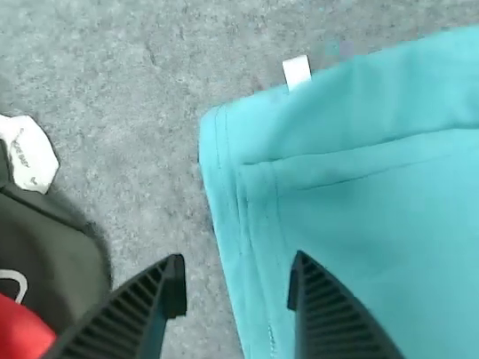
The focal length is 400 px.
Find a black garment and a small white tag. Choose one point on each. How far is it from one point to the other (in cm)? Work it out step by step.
Black garment: pixel (7, 223), depth: about 22.9 cm
Small white tag: pixel (296, 71), depth: about 23.3 cm
Gap across the image: about 18.7 cm
Depth gap = 23.3 - 22.9 = 0.4 cm
Total distance = sqrt(gap across the image^2 + depth gap^2) = sqrt(18.7^2 + 0.4^2) = 18.7 cm
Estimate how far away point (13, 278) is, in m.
0.219
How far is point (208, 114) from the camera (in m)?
0.245
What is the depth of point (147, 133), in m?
0.258
